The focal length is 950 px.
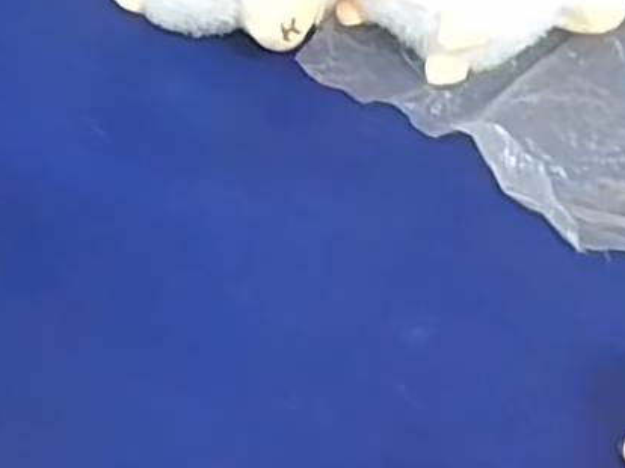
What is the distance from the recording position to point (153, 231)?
394 mm

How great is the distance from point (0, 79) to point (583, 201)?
264 millimetres

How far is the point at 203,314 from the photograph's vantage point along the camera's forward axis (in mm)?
374

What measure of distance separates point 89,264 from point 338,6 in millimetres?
154

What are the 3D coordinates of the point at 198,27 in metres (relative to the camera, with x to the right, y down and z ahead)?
(-0.051, -0.092, 0.417)

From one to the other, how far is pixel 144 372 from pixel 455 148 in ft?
0.510

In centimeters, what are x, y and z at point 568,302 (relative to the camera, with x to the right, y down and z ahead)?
(9.7, 2.6, 36.5)

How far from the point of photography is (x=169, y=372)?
0.363m

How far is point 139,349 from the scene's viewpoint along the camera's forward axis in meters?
0.368

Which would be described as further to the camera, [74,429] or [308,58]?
[308,58]

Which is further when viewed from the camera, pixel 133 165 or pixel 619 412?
pixel 133 165

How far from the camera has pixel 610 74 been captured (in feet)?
1.387

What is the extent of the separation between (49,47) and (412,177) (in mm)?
182

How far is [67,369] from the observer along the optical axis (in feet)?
1.194

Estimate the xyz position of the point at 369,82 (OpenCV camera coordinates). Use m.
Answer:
(0.025, -0.067, 0.416)

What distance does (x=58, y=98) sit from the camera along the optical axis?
42.8 centimetres

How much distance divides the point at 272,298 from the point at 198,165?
0.071m

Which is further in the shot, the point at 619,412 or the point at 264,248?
the point at 264,248

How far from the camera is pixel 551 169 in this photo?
0.389 m

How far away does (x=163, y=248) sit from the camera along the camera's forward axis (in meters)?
0.389

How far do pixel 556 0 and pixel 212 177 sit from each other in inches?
6.57
